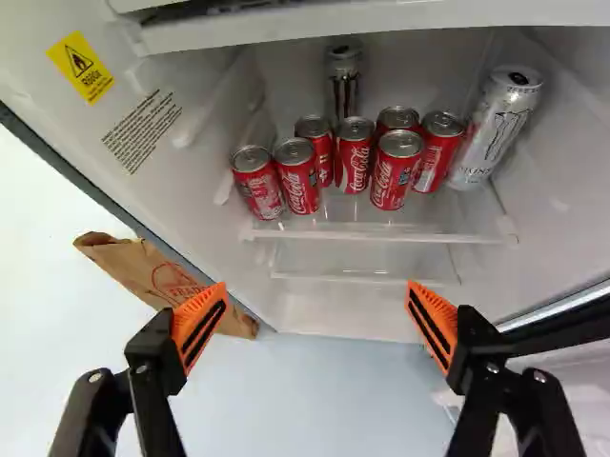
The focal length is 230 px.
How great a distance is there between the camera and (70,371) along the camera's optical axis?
63.8 centimetres

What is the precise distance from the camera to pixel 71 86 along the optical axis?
128 millimetres

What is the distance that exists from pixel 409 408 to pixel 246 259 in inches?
20.32

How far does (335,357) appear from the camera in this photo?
601 millimetres

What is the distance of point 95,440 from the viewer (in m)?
0.083

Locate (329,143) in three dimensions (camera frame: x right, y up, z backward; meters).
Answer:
(0.021, 0.134, -0.324)

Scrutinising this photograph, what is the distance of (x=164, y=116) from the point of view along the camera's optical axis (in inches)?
7.85

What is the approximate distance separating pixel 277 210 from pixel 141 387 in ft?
0.914

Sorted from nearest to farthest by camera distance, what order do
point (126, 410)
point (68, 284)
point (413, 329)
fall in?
point (126, 410)
point (413, 329)
point (68, 284)

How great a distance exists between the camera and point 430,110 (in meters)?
0.430

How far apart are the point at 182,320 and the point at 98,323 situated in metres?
0.878

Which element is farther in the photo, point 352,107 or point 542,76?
point 352,107

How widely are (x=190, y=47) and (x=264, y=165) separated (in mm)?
135

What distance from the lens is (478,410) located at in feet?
0.286

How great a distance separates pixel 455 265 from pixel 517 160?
23.1 centimetres

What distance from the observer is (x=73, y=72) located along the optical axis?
0.129 m

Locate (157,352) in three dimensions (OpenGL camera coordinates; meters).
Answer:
(-0.075, -0.055, -0.107)

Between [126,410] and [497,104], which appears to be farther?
[497,104]

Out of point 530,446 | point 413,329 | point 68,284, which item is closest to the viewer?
point 530,446

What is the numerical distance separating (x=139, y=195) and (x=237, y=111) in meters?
0.211

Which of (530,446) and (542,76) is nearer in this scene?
(530,446)

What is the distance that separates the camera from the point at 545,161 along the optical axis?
0.259 metres

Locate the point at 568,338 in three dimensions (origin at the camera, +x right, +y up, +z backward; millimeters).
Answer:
(281, -112, -243)
